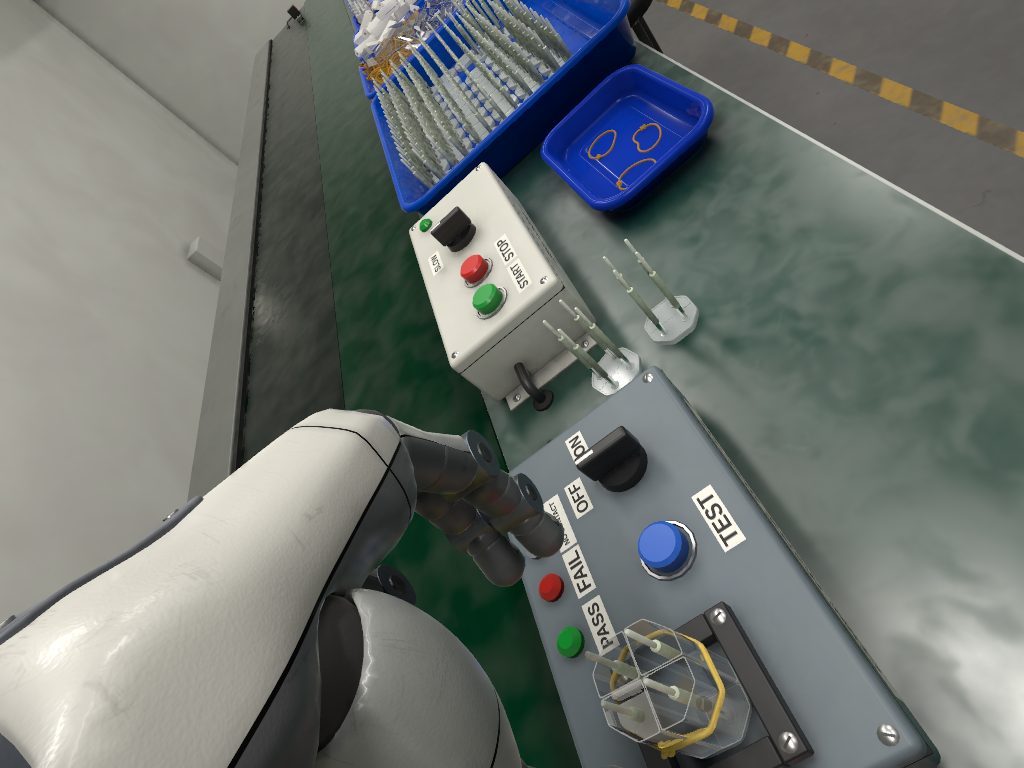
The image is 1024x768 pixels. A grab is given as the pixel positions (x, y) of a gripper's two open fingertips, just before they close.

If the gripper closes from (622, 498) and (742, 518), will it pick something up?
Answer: No

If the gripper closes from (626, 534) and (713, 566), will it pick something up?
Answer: Yes

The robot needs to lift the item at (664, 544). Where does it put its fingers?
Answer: [[639, 589], [693, 510]]

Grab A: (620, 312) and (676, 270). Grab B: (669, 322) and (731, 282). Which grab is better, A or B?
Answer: A

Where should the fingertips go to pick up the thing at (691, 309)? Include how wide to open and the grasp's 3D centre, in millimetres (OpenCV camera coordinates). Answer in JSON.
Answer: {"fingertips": [[617, 306], [670, 264]], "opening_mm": 41, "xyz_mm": [83, -62, 395]}

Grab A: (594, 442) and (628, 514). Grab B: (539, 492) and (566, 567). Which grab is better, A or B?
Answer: A

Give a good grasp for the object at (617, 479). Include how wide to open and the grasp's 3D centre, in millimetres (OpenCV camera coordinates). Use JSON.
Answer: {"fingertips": [[603, 509], [643, 419]], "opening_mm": 52, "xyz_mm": [58, 42, 326]}

